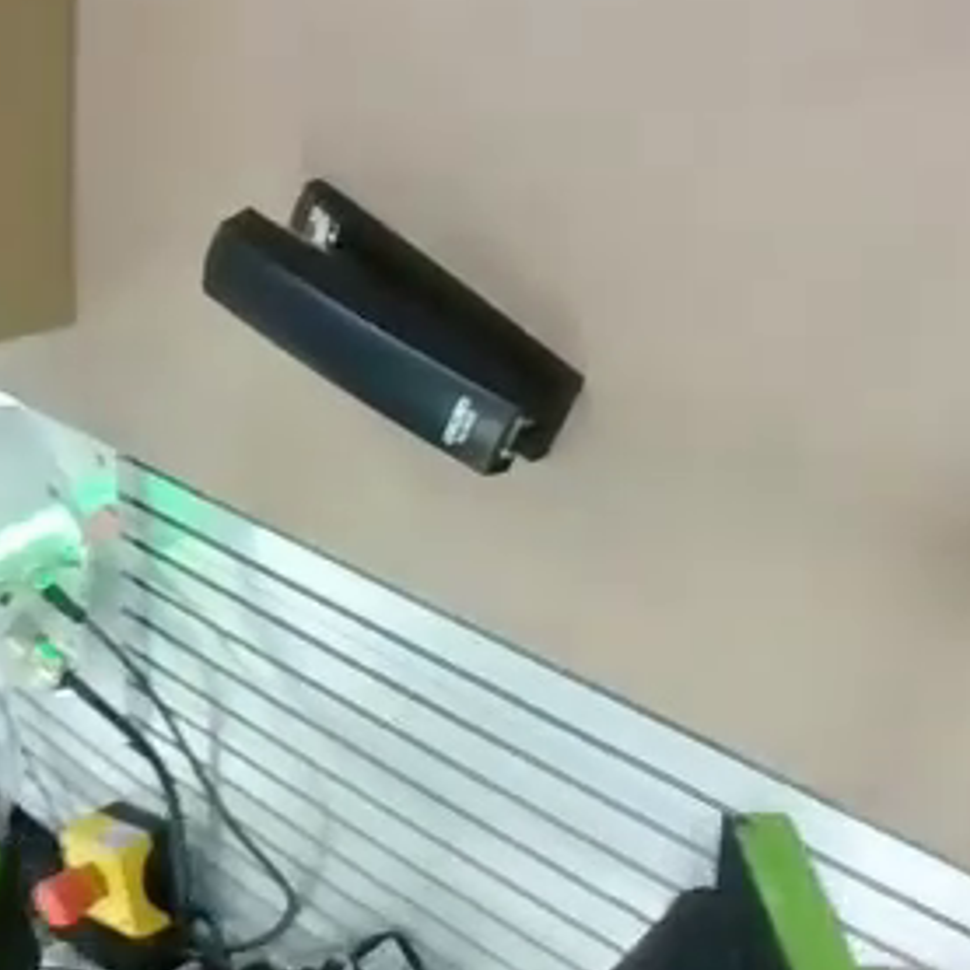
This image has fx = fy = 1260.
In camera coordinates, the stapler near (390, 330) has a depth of 0.362 meters.
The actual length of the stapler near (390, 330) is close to 0.119 meters.
